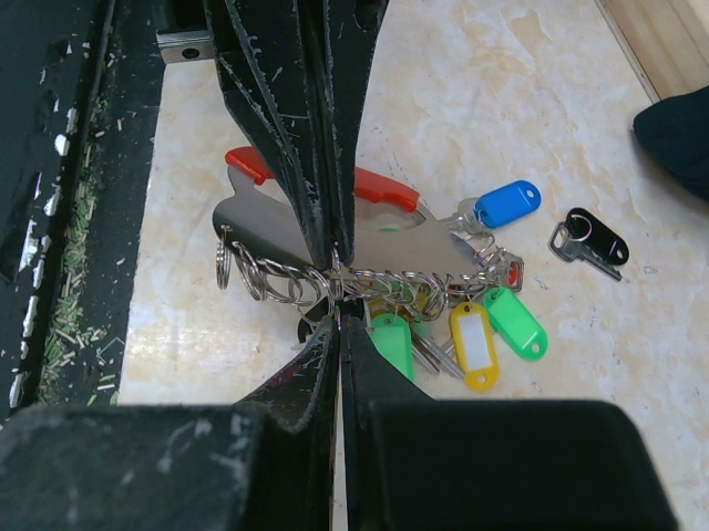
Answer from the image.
1. Cropping in from just one edge, from which edge, bottom or top, would the blue tag near 517,198 survive longer than the yellow tag near 476,354? Answer in JSON.
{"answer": "bottom"}
2. After a horizontal flip (left swapped with right), which half of the image would the yellow tag near 476,354 be in, right or left? Answer in JSON.
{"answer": "left"}
3. To centre the yellow tag near 476,354 in the next shot, should the wrist yaw right or left? Answer in JSON.
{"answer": "right"}
